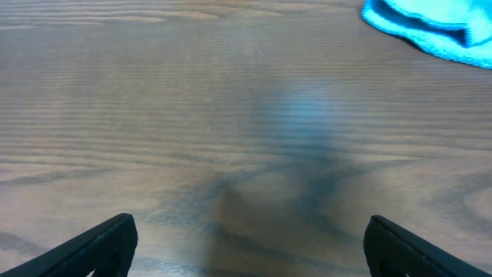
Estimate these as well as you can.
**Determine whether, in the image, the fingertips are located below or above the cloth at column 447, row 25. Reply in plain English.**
In the image, the fingertips are below the cloth at column 447, row 25.

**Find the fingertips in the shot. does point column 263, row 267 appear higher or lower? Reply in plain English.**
Point column 263, row 267 is lower in the shot.

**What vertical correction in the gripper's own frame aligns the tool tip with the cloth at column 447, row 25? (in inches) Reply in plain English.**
It's 2.6 inches up in the gripper's frame.

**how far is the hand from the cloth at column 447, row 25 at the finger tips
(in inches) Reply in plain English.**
My estimate: 11.6 inches.

